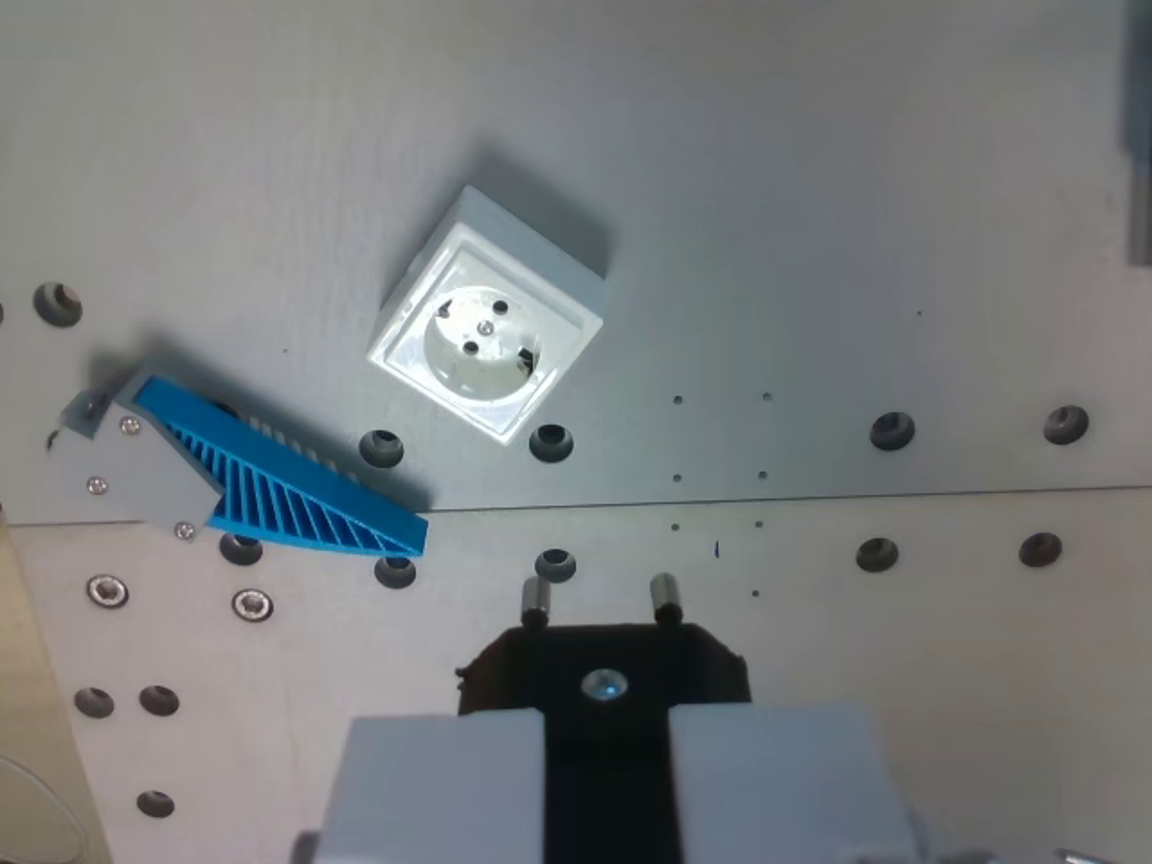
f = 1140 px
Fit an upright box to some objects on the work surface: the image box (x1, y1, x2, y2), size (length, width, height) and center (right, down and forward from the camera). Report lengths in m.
white power socket: [367, 187, 605, 445]; [0.060, 0.060, 0.050]; [-0.031, -0.044, 0.399] m

